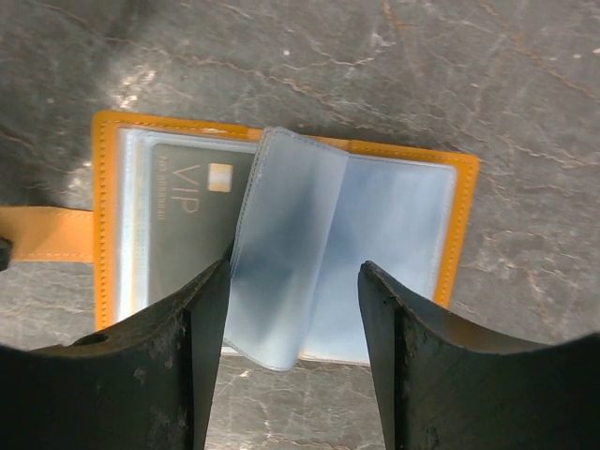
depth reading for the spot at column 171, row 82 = 14.3 centimeters
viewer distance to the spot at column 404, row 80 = 15.9 centimeters
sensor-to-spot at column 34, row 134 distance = 13.9 centimeters
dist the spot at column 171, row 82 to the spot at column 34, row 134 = 5.6 centimeters
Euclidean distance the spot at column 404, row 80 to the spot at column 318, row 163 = 5.8 centimeters
